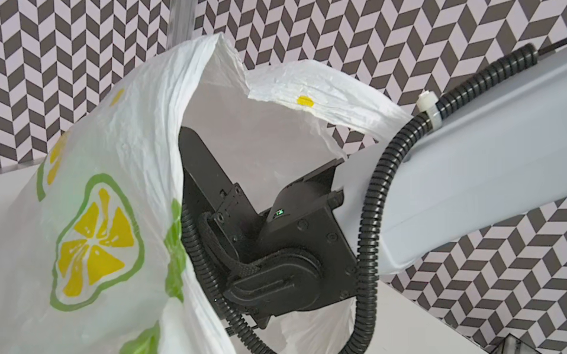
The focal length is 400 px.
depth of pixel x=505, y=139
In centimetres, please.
Maybe 17.6 cm.
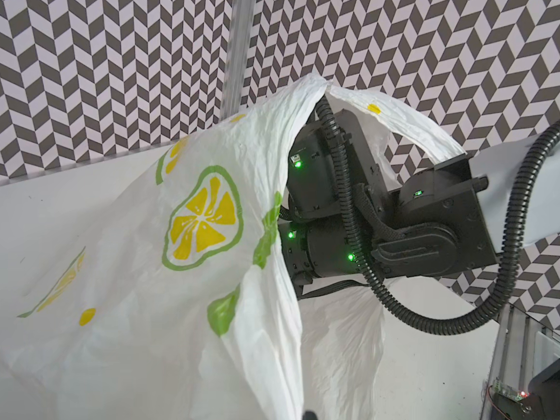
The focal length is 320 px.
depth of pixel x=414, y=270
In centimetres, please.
Maybe 22.0 cm.
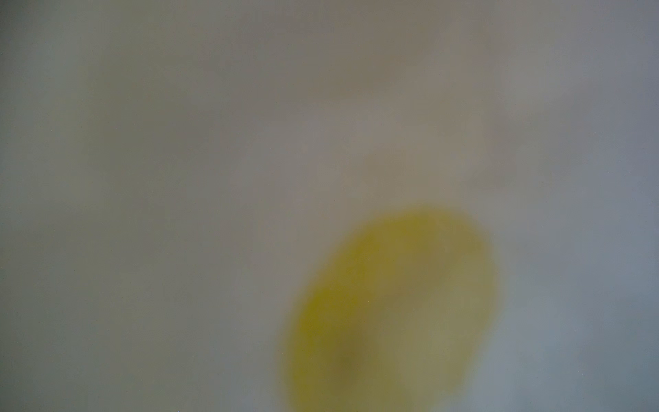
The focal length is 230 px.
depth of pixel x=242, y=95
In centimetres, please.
Maybe 15.3 cm.
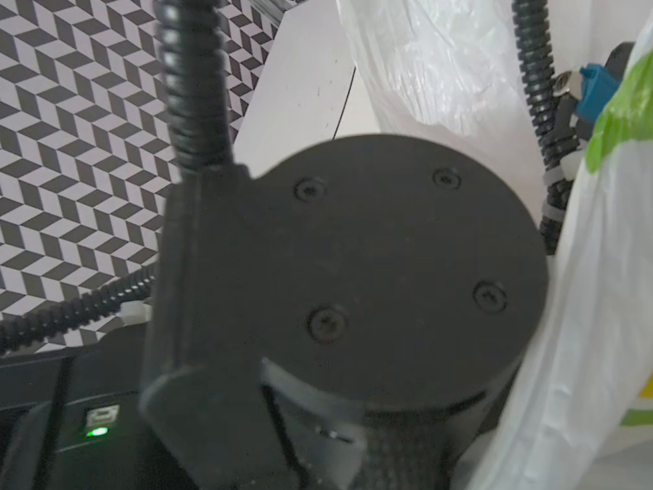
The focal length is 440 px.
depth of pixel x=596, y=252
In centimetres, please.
Maybe 6.8 cm.
